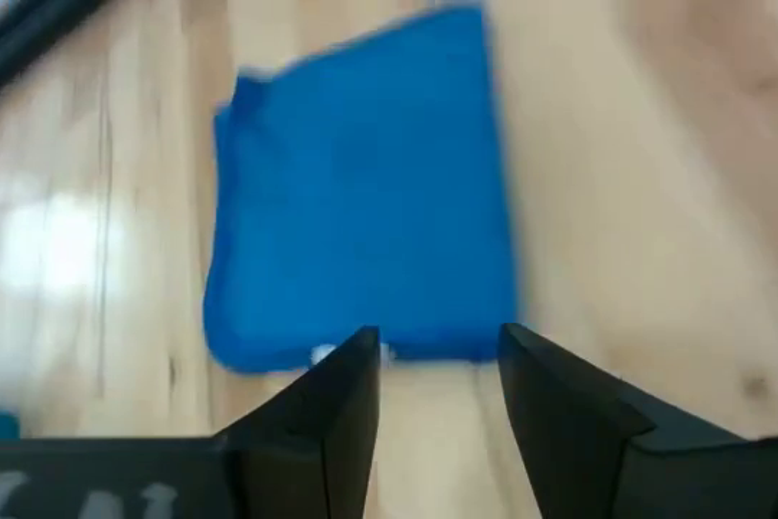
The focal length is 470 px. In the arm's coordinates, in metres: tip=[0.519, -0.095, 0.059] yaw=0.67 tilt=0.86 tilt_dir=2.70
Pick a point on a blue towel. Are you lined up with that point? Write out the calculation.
Blue towel: at (362, 242)
Where the gripper would land if it went straight down: (499, 378)
Offset right in the image ~ -0.050 m
Offset up in the image ~ 0.058 m
Image right, in the arm's axes = (cos(yaw), sin(yaw)) = (cos(0.67), sin(0.67)) = (0.784, 0.621)
Image up, in the arm's axes = (-sin(yaw), cos(yaw)) = (-0.621, 0.784)
Move = offset right * image right + offset up * image up = -0.050 * (0.784, 0.621) + 0.058 * (-0.621, 0.784) = (-0.075, 0.014) m
Target = tip + move = (0.519, -0.095) + (-0.075, 0.014) = (0.444, -0.081) m
Length of the move = sqrt((-0.075)**2 + 0.014**2) = 0.076 m
Lined up (within 0.02 m)? 0.076 >= 0.02, so no
